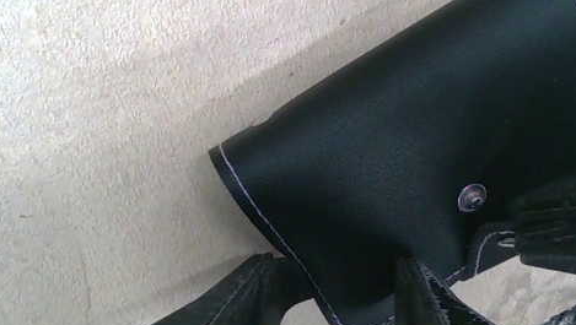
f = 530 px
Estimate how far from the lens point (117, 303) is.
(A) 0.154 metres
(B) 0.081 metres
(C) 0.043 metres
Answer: A
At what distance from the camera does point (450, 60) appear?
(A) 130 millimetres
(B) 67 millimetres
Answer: A
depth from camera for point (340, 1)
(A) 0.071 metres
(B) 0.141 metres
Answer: B
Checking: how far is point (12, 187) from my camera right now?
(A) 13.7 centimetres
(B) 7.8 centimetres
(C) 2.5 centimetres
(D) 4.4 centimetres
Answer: A
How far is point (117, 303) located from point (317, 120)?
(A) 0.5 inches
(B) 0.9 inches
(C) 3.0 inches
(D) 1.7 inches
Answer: C
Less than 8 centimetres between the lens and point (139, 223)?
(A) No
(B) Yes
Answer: A
